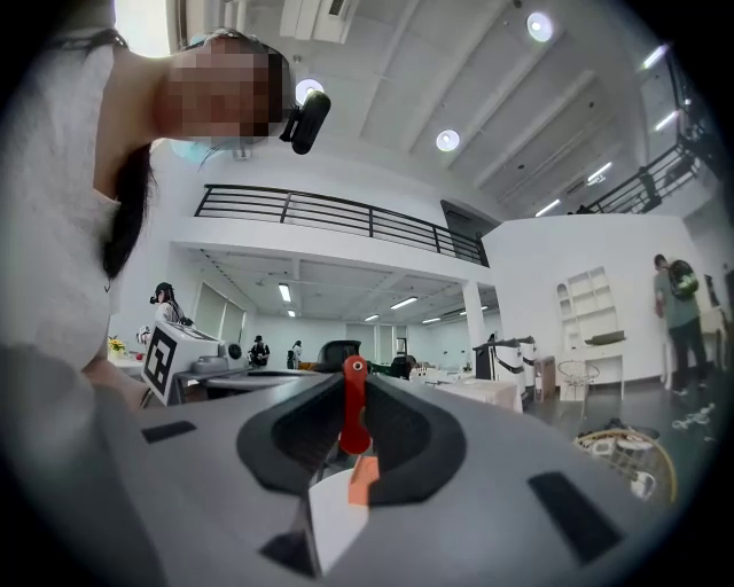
1. Can you tell how far the surface at (391, 252) is from the camera? Report lengths in meters. Format: JSON
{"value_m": 2.71}
2. how far is the surface at (486, 392) from the surface at (508, 331) in real life
Report lengths in meters. Format: JSON
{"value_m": 2.69}
3. From this vantage point, how far off is the surface at (218, 180)? Report lengths in meters. Format: JSON
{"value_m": 2.29}
4. Is the surface at (229, 175) nearer the camera than the surface at (508, 331), or is it the reverse? Format: JSON
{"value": "surface at (229, 175)"}
5. Estimate how far from the lens the surface at (257, 269) is. Report lengths in meters. Format: JSON
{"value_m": 3.15}
6. Determine whether the surface at (490, 214) is positioned at a distance of less than 10 m from the camera. Format: JSON
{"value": true}
